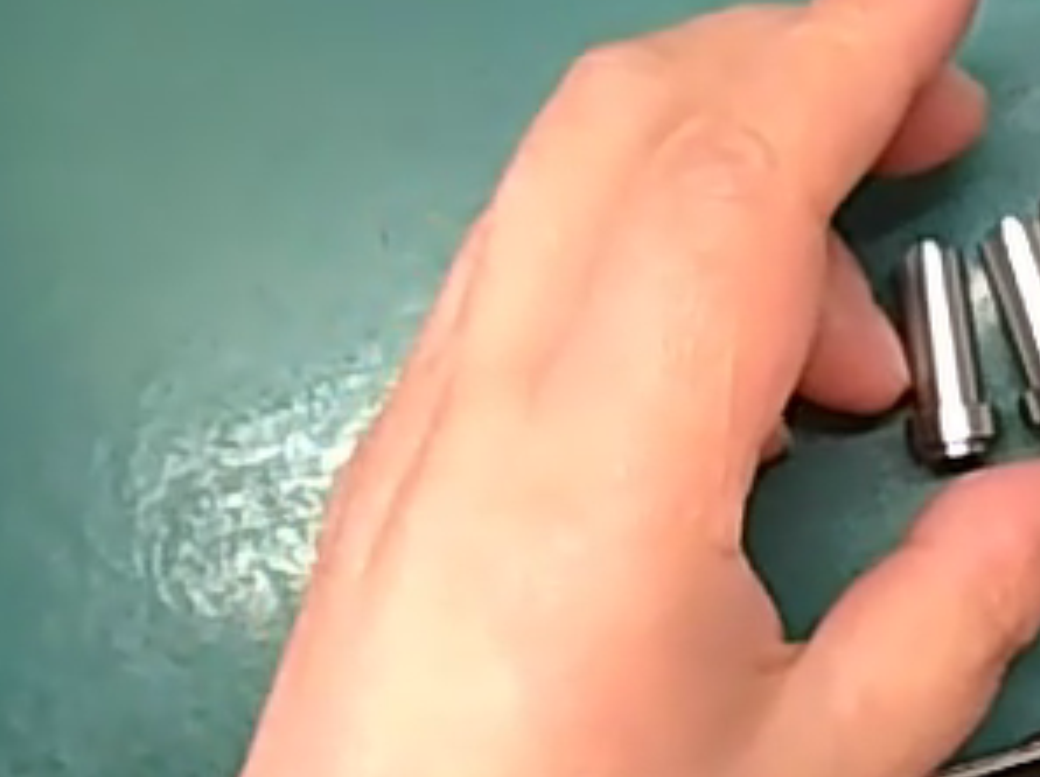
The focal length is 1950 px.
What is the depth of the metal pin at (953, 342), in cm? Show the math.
Opposite edges: (935, 238), (952, 474)
True size ≈ 2.9 cm
Size in the image = √((952 - 935)² + (474 - 238)²) = 237 px
Distance = focal length × true size / size in the image = 1950 × 2.9 / 237 = 23.9 cm
